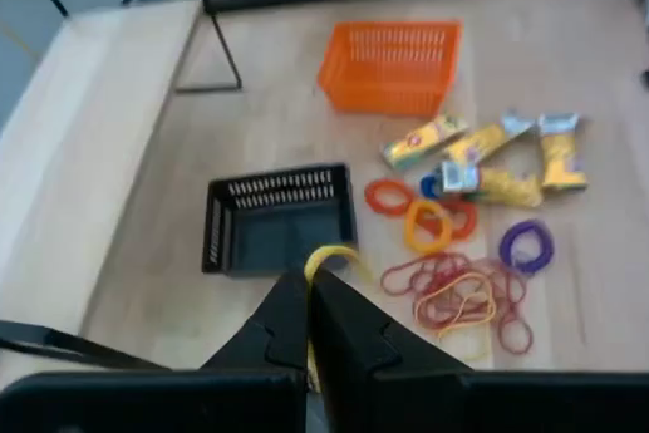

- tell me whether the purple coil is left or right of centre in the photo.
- right
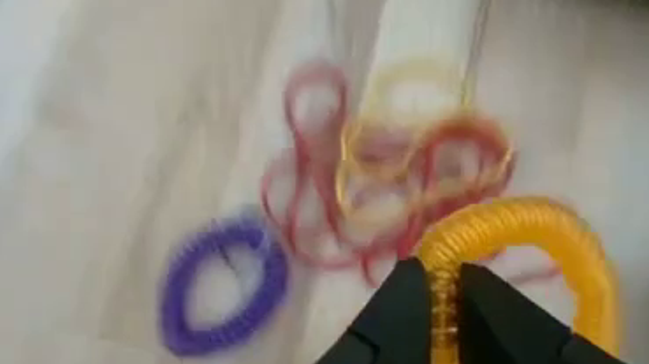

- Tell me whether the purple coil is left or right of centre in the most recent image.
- left
